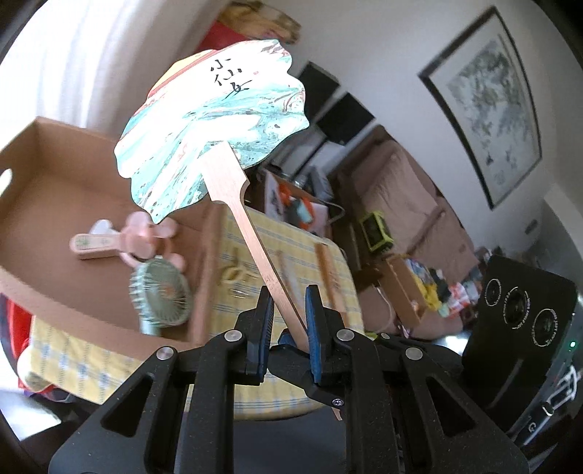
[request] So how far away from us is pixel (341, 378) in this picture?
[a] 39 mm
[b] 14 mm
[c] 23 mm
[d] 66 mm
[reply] d
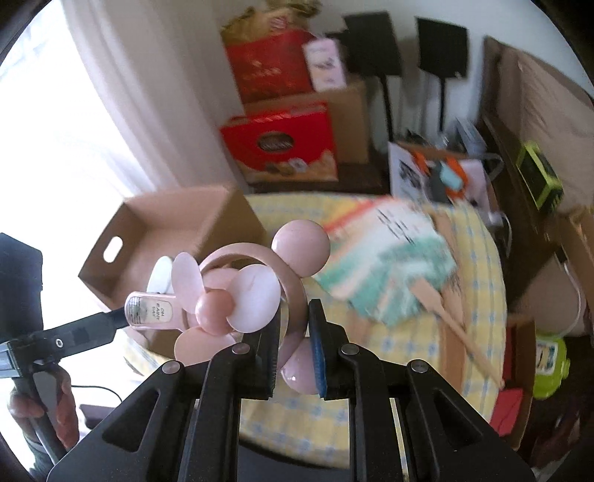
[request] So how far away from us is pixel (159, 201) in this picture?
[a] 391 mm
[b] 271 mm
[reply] a
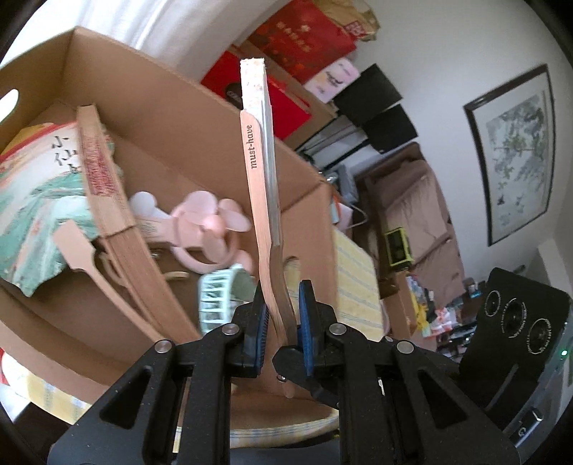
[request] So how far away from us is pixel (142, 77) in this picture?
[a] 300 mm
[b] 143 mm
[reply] b
